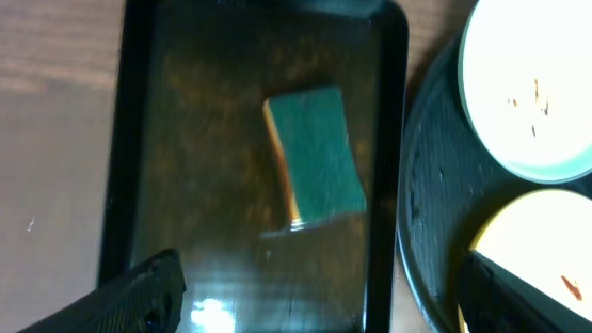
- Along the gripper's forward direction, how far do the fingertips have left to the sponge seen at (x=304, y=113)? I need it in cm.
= 15.4
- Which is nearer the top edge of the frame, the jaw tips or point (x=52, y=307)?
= the jaw tips
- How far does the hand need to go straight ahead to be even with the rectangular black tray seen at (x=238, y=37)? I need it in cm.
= 19.6
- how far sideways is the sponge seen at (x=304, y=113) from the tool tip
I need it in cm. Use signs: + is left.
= 1.1
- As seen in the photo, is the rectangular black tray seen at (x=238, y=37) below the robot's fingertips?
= no
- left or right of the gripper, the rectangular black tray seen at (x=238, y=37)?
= left
